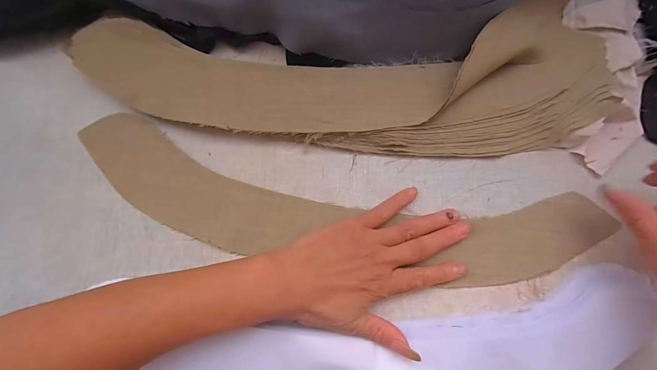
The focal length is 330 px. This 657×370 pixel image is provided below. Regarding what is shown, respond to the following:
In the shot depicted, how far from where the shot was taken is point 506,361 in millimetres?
259

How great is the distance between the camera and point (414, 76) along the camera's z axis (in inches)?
11.70

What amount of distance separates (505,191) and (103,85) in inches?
14.77

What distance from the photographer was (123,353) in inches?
7.93

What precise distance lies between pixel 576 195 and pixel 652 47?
0.511 ft

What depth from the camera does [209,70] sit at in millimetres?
291

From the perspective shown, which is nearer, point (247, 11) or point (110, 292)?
point (110, 292)

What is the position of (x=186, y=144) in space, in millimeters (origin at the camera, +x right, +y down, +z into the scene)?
(-128, -37, 299)

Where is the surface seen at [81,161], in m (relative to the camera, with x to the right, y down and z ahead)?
(-0.221, -0.021, 0.296)

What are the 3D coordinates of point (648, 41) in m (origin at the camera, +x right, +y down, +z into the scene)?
(0.297, -0.133, 0.307)

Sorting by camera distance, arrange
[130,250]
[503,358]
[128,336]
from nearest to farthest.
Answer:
[128,336]
[503,358]
[130,250]

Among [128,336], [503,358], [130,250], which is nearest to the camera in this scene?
[128,336]

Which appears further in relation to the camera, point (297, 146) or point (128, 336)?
point (297, 146)

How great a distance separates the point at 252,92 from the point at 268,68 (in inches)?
1.02

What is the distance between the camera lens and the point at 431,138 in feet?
0.960

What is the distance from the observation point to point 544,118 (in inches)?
11.56

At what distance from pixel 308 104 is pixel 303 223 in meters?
0.104

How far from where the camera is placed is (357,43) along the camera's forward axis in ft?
0.950

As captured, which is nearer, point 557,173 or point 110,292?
point 110,292

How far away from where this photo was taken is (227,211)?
29.1 cm

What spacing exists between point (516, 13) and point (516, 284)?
0.232m

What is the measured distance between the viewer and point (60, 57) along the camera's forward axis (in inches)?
12.01

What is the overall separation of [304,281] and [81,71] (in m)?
0.274
